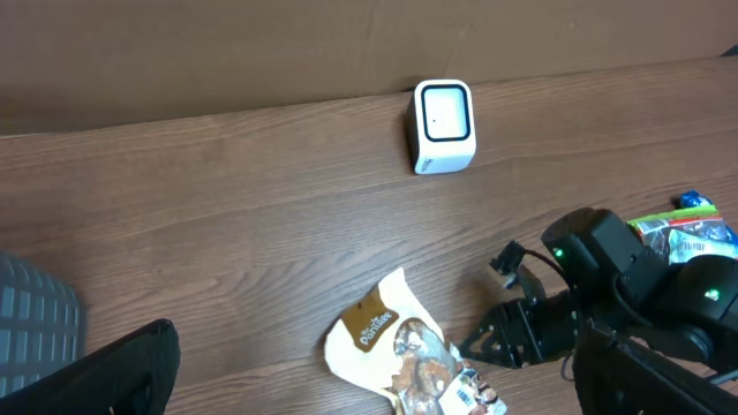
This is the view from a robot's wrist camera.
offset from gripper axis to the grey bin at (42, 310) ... 32.1 cm to the left, 17.5 cm down.
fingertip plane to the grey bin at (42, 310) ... 20.8 cm.
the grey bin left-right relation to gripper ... Left.
